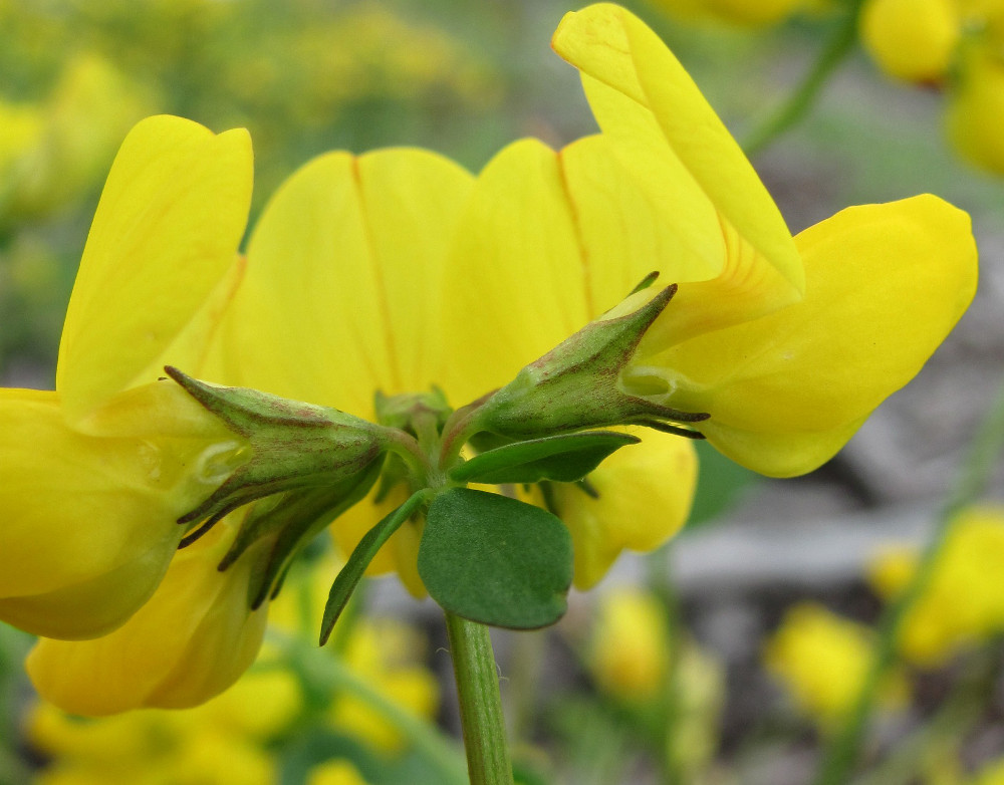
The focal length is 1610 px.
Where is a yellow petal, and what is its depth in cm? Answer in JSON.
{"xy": [828, 337], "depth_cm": 5.6}
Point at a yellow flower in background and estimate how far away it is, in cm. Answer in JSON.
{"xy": [162, 641], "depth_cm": 5.9}
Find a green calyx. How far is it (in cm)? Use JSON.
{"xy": [585, 383], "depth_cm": 5.6}
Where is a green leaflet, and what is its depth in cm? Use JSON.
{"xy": [542, 459], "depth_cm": 5.5}
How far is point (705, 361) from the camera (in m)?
0.058
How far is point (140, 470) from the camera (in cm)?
5.6
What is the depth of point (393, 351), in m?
0.068
